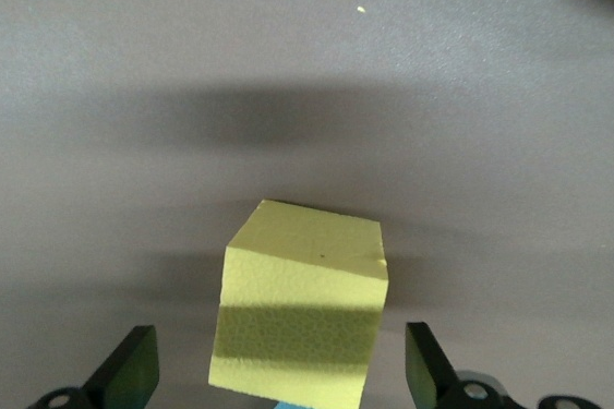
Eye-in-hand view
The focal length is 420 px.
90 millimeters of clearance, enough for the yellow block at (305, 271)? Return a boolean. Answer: true
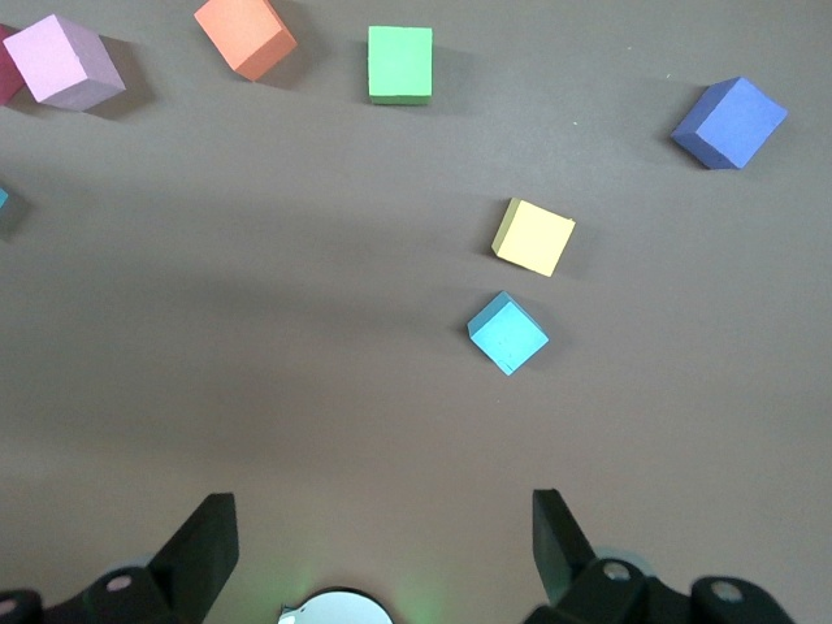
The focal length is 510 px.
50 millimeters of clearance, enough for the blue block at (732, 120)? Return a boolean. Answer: false
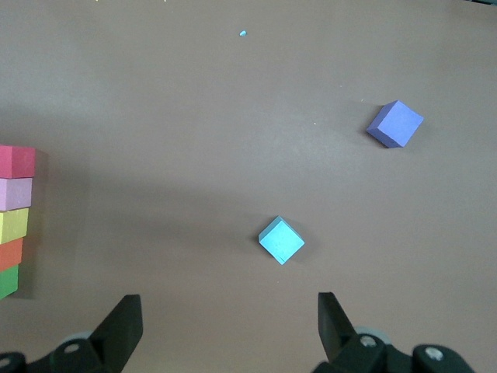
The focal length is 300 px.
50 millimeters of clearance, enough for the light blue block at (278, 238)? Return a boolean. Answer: false
